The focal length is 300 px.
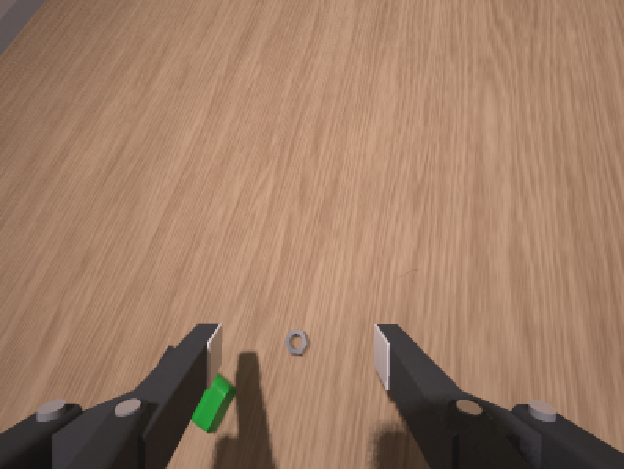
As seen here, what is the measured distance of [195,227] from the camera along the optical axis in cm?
18.7

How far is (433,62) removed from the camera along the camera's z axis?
0.176 meters

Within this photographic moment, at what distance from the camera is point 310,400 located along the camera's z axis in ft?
0.442

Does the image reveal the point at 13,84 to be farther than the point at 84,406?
Yes

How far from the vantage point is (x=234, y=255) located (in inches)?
6.74

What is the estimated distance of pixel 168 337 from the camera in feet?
0.544

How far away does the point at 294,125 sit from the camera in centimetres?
19.2

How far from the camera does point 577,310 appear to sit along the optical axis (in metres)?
0.118

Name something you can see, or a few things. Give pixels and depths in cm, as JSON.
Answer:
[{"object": "nut", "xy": [291, 342], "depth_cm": 14.3}]

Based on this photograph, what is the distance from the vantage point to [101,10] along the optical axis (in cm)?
37.4

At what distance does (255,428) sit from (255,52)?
0.842ft

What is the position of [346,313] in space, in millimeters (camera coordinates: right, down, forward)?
(16, 36, 142)

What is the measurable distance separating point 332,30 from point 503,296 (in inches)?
8.29

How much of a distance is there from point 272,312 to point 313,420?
0.160ft

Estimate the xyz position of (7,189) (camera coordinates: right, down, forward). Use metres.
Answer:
(-0.299, -0.045, 0.276)

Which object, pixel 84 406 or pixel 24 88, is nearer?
pixel 84 406

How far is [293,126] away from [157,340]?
0.152 metres
